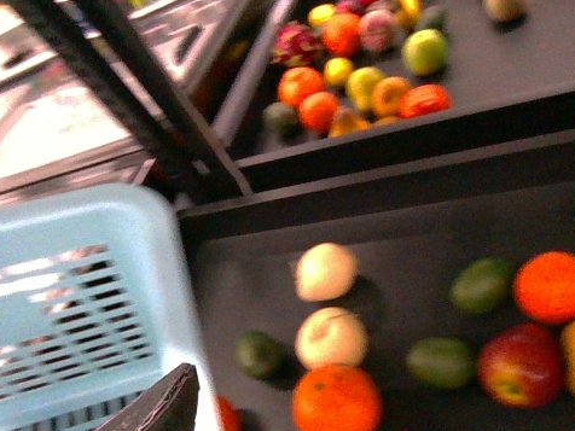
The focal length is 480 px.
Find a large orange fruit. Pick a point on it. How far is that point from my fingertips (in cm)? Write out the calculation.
Where the fingertips would meet: pixel (389, 383), depth ≈ 10.0 cm
Large orange fruit: pixel (336, 399), depth ≈ 50.3 cm
Forward = object depth − fingertip depth = 50.3 − 10.0 = 40.3 cm
Right of the fingertips ≈ -2.4 cm
Down from the fingertips ≈ 10.7 cm
Straight-line distance = √(forward² + right² + down²) = √(40.3² + (-2.4)² + 10.7²) = 41.8 cm
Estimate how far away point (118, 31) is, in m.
0.655
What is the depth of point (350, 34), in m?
1.069
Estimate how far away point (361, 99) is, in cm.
92.1
